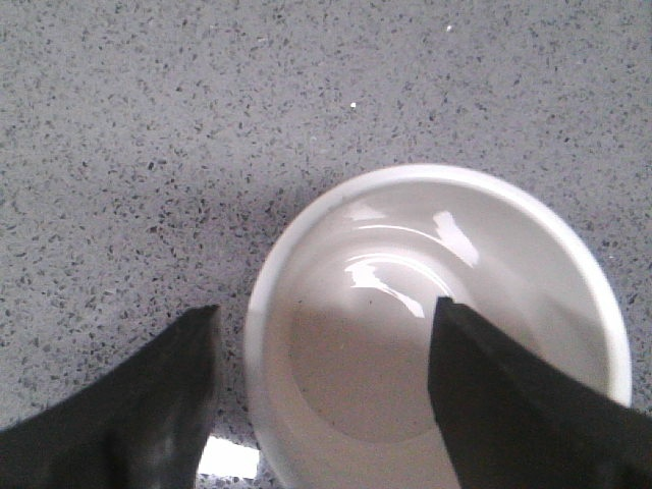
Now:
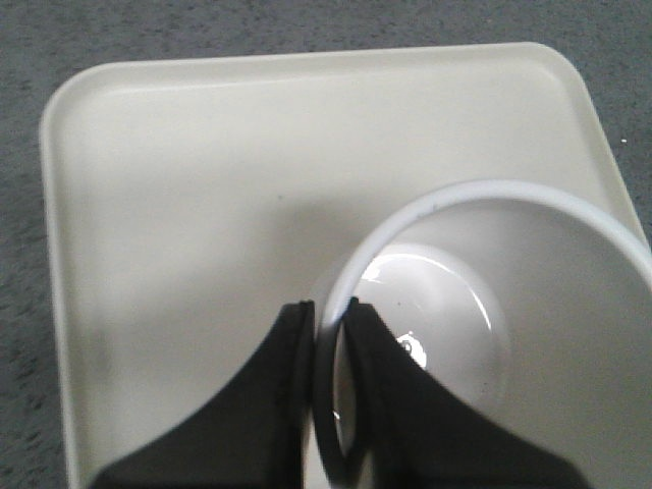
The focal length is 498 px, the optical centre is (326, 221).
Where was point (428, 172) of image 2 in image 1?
out of view
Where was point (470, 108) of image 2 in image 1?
out of view
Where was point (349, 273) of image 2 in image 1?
moved
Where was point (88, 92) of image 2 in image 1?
out of view
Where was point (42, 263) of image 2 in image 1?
out of view
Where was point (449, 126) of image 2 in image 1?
out of view
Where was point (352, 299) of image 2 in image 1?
on the gripper
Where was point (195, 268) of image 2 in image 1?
out of view
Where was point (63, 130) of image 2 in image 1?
out of view
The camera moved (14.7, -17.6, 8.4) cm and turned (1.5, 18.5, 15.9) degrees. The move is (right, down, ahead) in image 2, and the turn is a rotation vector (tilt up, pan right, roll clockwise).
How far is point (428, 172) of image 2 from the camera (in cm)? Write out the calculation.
In image 1: out of view, so can't triangulate
Depth ≈ 27.4 cm
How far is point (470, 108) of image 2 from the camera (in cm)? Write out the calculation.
In image 1: out of view, so can't triangulate
Depth ≈ 29.5 cm
